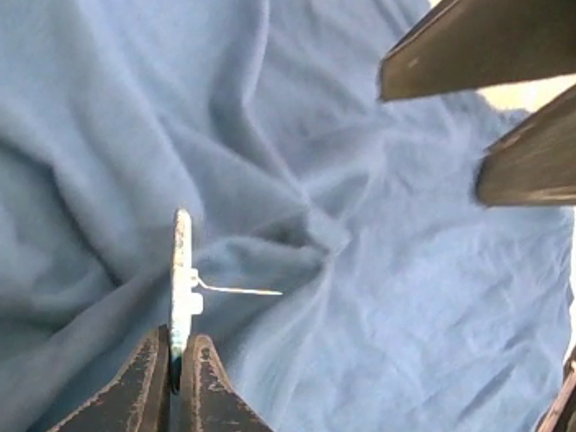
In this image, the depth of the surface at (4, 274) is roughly 0.167 meters.
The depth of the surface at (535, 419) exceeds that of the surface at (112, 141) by 0.198 meters.
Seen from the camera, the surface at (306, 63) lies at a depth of 0.342 meters.
